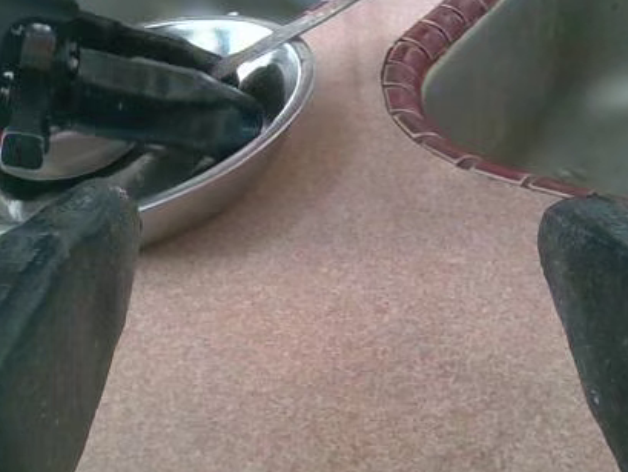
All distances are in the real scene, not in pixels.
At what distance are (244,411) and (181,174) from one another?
0.105 metres

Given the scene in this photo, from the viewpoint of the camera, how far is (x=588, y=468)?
130mm

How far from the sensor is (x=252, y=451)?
0.475ft

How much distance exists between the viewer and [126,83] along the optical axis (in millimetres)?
189

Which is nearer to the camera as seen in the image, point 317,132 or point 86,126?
point 86,126

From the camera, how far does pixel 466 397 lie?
0.476ft

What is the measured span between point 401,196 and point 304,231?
33mm

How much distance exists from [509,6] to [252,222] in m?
0.215

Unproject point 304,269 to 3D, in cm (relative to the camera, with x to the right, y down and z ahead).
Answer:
(-0.3, 0.9, 18.2)

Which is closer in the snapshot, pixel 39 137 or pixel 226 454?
pixel 226 454

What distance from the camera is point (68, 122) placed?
0.614ft

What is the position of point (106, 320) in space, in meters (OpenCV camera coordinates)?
(-0.029, 0.012, 0.086)

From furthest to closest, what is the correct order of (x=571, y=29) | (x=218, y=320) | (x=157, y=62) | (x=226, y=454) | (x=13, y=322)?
(x=571, y=29), (x=157, y=62), (x=218, y=320), (x=226, y=454), (x=13, y=322)

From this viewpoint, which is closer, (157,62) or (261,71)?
(157,62)

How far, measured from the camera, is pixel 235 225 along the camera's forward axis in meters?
0.200

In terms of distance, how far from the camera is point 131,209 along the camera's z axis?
3.85 inches

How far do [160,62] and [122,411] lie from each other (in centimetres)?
11.0

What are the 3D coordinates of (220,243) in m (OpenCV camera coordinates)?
(-0.030, 0.002, 0.196)

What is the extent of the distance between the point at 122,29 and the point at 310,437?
15.2 centimetres

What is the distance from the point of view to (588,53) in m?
0.437

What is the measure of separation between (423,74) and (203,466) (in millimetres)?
195

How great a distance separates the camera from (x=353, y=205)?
0.200m

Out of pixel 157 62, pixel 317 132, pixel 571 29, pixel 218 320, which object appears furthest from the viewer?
pixel 571 29
